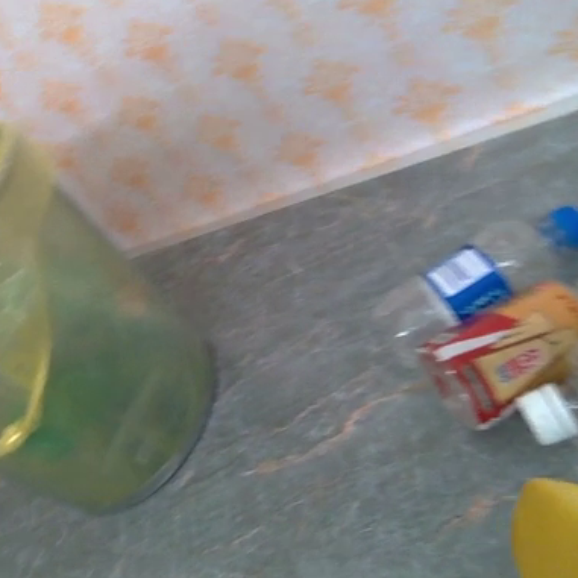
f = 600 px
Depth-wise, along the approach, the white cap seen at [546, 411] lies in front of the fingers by 19.5cm.
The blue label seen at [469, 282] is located 35.4cm from the end effector's fingertips.
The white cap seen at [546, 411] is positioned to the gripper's right.
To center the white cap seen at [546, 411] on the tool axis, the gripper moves 18.5cm right and 13.5cm down.
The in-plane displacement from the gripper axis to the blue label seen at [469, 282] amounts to 17.3cm right and 10.2cm down.
